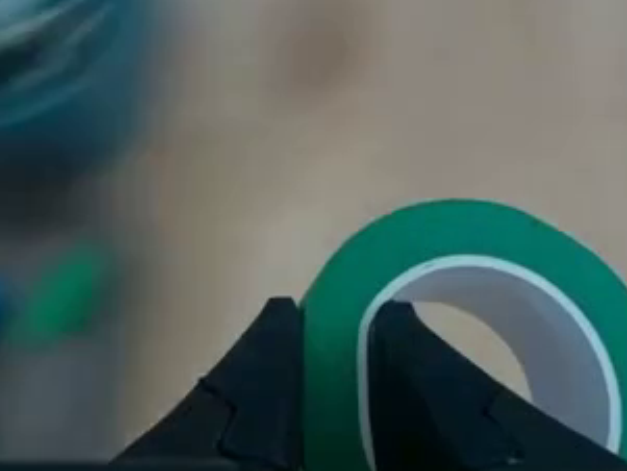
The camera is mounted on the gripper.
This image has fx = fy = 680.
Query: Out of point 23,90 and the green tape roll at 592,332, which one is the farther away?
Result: point 23,90
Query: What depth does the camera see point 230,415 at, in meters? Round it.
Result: Around 0.07 m.
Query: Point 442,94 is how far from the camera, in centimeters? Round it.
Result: The depth is 32 cm.
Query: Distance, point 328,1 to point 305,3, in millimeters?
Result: It comes to 12 mm.
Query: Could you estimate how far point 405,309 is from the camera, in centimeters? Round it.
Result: Approximately 10 cm.
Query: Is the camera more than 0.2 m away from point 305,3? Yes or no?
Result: Yes
